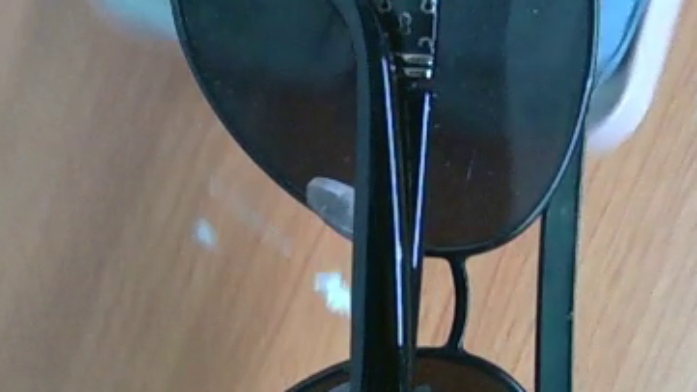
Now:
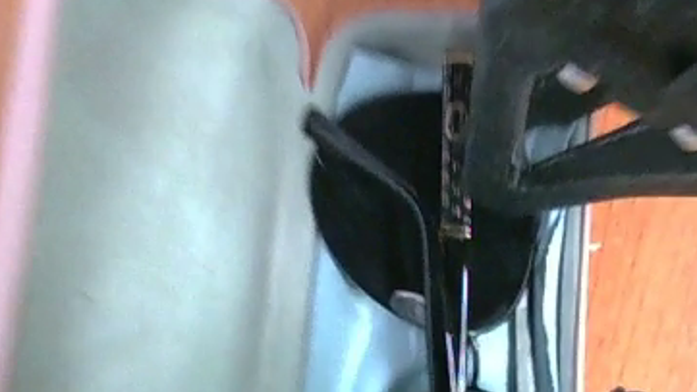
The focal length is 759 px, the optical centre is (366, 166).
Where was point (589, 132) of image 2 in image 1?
out of view
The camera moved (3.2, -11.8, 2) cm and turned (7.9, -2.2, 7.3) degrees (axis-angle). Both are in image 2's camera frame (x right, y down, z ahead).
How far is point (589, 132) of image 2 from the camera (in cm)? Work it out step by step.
Match in image 1: out of view, so can't triangulate
Depth ~ 18.5 cm
